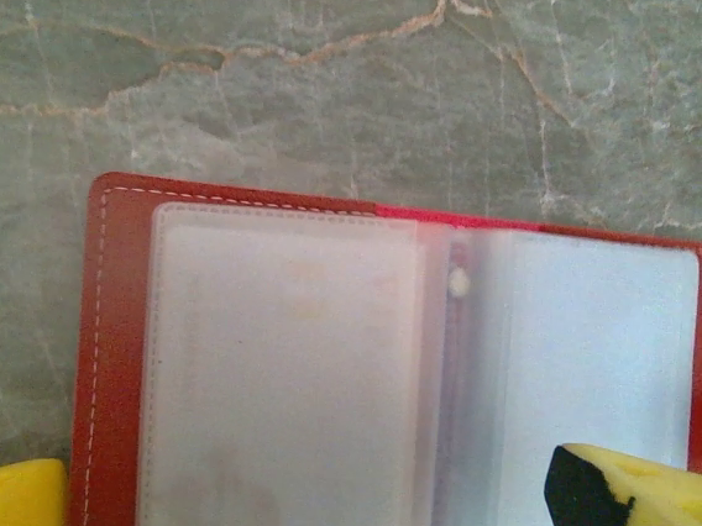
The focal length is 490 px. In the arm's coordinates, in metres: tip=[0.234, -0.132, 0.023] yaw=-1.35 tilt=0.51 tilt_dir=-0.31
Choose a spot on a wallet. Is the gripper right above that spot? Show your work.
Wallet: at (333, 389)
Spot straight below the gripper: (295, 455)
Gap right in the picture ≈ 0.008 m
Gap up in the picture ≈ 0.014 m
Picture right, in the arm's axes = (cos(yaw), sin(yaw)) = (cos(-1.35), sin(-1.35)) = (0.219, -0.976)
Picture up, in the arm's axes = (-sin(yaw), cos(yaw)) = (0.976, 0.219)
Move = gap right · picture right + gap up · picture up = 0.008 · (0.219, -0.976) + 0.014 · (0.976, 0.219) = (0.015, -0.005) m
Target = tip + move = (0.234, -0.132) + (0.015, -0.005) = (0.249, -0.137) m
Length of the move = √(0.015² + (-0.005)²) = 0.016 m
Lined up (within 0.02 m)? 0.016 < 0.02, so yes
